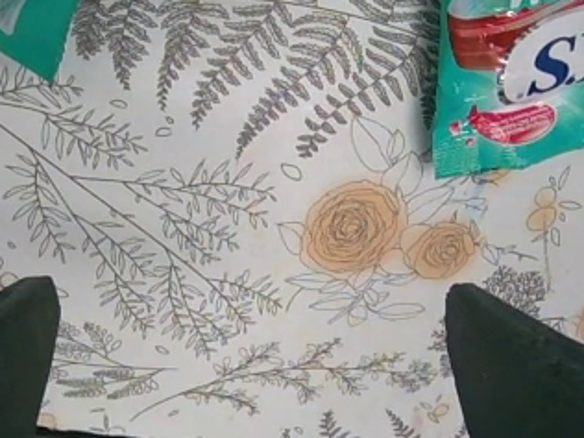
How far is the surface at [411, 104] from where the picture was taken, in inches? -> 9.7 in
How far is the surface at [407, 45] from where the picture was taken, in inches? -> 9.2 in
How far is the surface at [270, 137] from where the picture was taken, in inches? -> 9.3 in
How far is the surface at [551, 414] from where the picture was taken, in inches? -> 4.0 in
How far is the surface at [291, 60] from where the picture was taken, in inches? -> 8.9 in
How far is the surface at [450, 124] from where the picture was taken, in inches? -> 9.5 in
